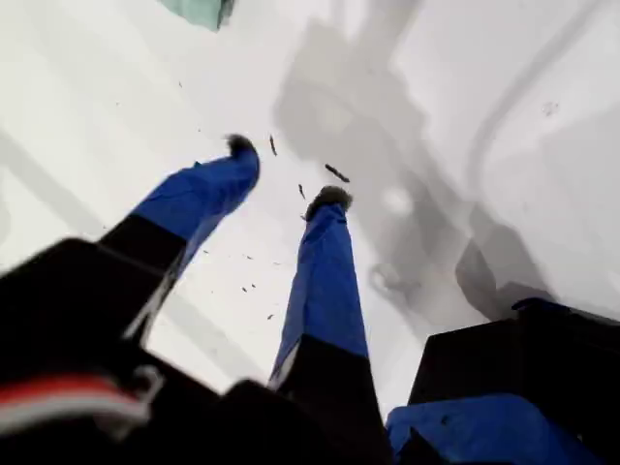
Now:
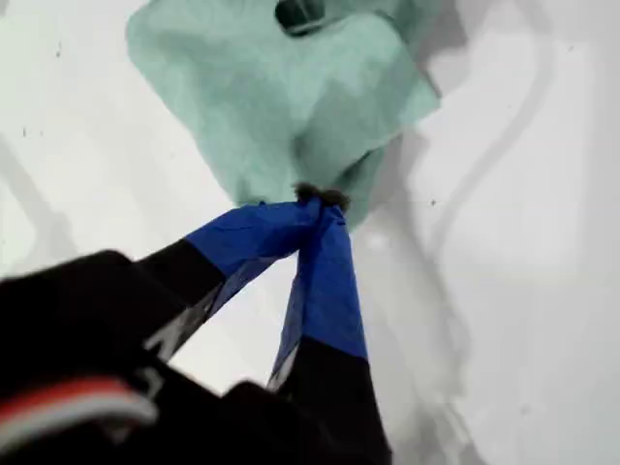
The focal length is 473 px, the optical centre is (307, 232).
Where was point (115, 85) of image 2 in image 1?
out of view
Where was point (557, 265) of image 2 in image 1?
out of view
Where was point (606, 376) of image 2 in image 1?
out of view
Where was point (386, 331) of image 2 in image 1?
[353, 78]
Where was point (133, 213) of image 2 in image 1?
[39, 67]
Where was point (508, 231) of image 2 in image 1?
out of view
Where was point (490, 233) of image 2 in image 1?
out of view
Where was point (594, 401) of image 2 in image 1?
out of view
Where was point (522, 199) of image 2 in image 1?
out of view
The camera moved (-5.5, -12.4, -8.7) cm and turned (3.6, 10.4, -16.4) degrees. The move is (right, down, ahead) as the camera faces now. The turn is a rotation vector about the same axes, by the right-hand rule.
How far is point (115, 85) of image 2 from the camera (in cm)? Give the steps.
In image 1: out of view, so can't triangulate
Depth ~ 34.1 cm
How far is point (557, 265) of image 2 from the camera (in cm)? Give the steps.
In image 1: out of view, so can't triangulate
Depth ~ 26.8 cm
